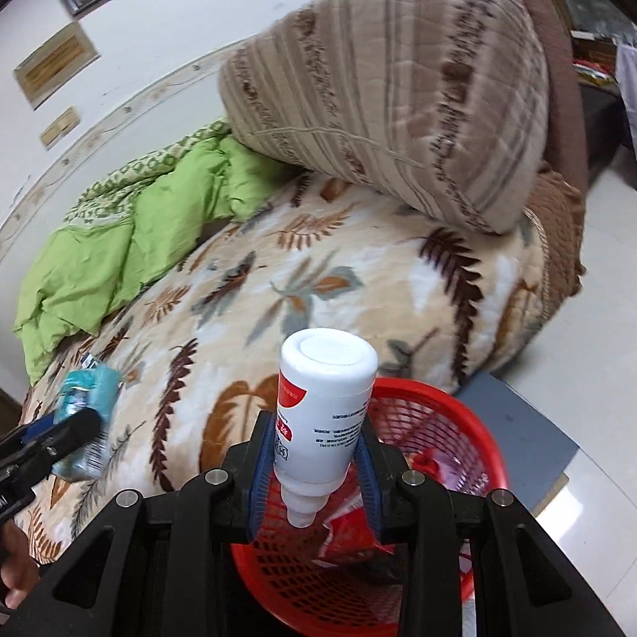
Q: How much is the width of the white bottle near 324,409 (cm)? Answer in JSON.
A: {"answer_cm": 2.8}
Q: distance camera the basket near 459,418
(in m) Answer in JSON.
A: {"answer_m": 0.192}
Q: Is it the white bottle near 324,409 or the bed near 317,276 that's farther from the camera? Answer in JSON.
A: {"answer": "bed"}
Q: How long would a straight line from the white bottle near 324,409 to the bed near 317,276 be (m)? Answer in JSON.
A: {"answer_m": 0.326}
